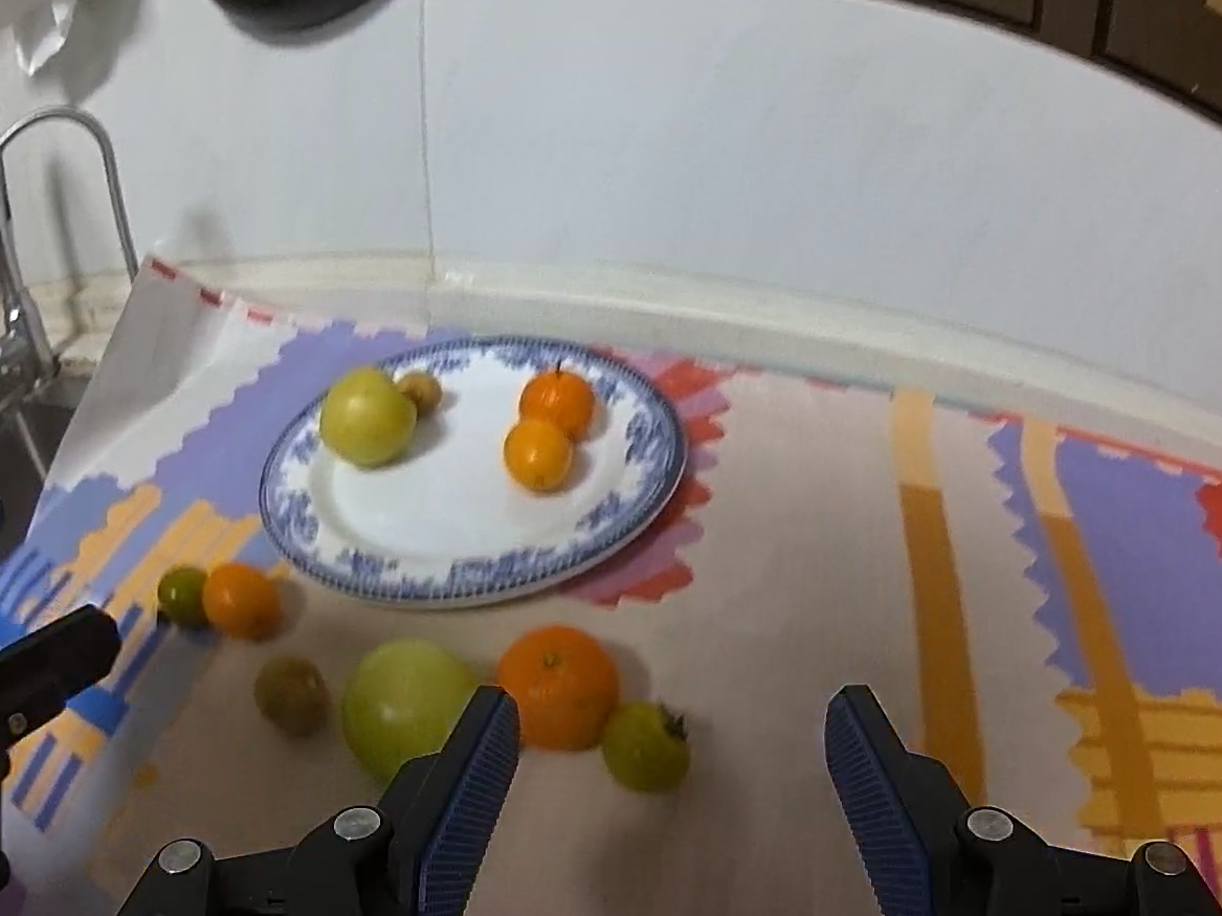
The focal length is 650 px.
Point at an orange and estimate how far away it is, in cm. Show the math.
Position in the image: (560, 674)
Endpoints: (537, 629), (588, 749)
Apparent span = √((588 - 537)² + (749 - 629)²) = 130 px
Real span ≈ 4.1 cm
Depth = focal length × real span / apparent span = 650 × 4.1 / 130 = 20.5 cm
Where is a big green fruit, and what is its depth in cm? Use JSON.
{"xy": [369, 420], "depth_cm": 28.3}
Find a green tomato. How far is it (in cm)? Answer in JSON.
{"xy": [409, 689], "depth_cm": 17.1}
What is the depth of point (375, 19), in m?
0.277
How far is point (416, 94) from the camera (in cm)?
31.2
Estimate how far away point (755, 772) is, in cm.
20.5
